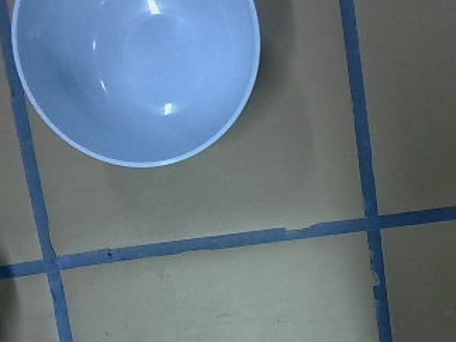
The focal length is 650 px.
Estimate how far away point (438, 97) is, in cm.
46.5
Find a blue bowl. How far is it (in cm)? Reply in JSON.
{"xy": [135, 27], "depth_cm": 44.9}
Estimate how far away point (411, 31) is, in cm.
45.8
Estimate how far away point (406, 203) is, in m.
0.48
